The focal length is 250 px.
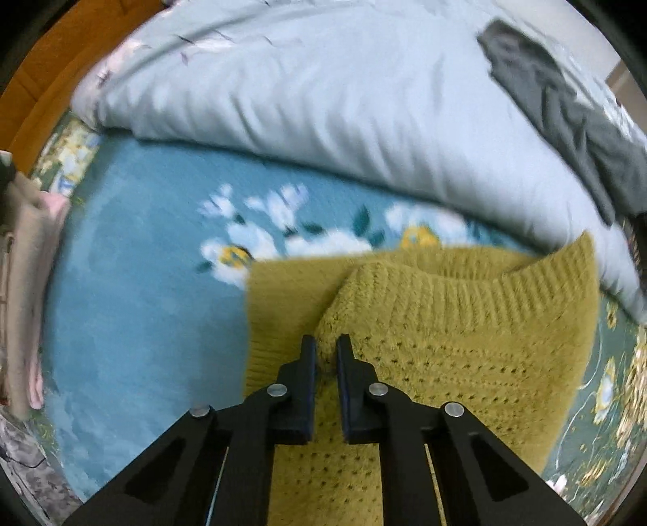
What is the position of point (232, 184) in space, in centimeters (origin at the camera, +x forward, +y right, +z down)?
(18.0, -7.3, -7.5)

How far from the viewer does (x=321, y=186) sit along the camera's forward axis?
0.175m

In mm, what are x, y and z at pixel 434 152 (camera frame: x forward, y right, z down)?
(138, 76, -84)

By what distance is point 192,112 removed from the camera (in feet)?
0.476

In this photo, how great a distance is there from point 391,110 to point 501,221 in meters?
0.118

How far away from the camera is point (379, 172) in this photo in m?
0.156

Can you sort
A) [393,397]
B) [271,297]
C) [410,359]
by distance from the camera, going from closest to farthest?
[393,397], [410,359], [271,297]

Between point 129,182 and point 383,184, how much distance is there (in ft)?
0.831

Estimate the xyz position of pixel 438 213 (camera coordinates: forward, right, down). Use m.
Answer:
(0.166, 0.088, -0.048)

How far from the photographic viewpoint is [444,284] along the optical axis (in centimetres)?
14.2

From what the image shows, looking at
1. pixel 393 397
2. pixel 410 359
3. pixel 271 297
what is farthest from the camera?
pixel 271 297

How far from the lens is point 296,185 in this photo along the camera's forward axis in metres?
0.177

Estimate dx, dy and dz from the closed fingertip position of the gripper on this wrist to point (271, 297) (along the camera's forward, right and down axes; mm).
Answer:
(28, -34, -23)

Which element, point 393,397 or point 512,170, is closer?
point 393,397

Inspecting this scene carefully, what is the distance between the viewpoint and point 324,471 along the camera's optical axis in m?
0.100

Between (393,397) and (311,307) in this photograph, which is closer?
(393,397)

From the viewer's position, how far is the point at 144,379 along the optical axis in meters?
0.171

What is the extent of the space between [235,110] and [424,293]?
0.184 meters

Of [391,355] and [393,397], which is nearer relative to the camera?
[393,397]

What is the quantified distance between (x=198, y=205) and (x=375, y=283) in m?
0.153

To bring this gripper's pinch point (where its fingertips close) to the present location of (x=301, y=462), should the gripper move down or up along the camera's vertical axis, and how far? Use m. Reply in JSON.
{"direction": "down", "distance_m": 0.062}

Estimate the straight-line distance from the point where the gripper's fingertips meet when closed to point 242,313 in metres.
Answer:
0.072

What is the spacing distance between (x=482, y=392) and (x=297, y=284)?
0.136 metres

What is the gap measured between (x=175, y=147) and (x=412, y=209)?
0.229m

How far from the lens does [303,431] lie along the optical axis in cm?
6.6

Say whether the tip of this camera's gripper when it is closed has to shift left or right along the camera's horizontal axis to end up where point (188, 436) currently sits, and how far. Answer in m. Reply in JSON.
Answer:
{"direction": "left", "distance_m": 0.040}

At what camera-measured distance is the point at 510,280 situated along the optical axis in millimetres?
134
